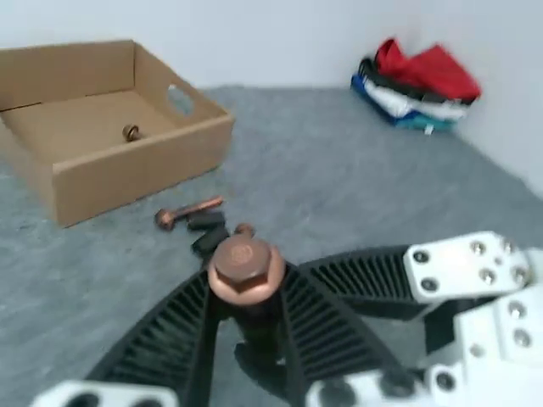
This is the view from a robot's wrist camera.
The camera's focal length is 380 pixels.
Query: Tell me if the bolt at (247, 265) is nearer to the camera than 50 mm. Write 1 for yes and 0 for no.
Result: 0
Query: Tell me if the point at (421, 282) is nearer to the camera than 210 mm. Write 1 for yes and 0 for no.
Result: 1
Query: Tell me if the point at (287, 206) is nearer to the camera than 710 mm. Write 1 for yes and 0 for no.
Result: 1
